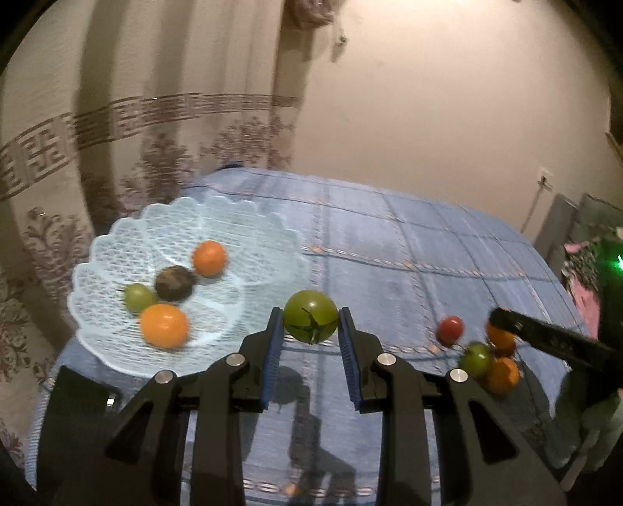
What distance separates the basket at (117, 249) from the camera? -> The basket at (117, 249) sits about 7.6 inches away.
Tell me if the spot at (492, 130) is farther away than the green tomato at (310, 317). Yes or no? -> Yes
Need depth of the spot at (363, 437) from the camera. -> Somewhere near 5.3 inches.
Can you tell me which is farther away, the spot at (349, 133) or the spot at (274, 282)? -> The spot at (349, 133) is the more distant one.
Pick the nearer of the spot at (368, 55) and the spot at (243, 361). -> Looks like the spot at (243, 361).
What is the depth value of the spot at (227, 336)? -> The spot at (227, 336) sits about 7.3 inches away.
